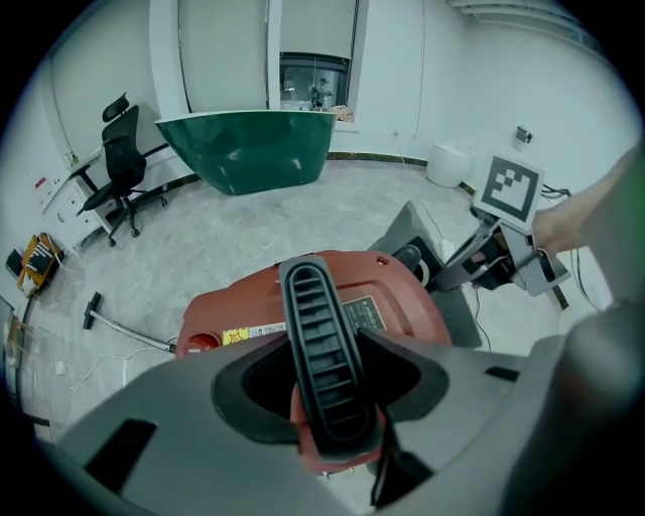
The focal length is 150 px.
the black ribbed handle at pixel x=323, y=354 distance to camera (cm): 7.5
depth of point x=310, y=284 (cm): 9.7
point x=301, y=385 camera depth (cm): 6.4
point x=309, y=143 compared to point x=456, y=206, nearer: point x=309, y=143
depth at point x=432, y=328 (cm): 10.4
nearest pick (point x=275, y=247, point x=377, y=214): point x=275, y=247
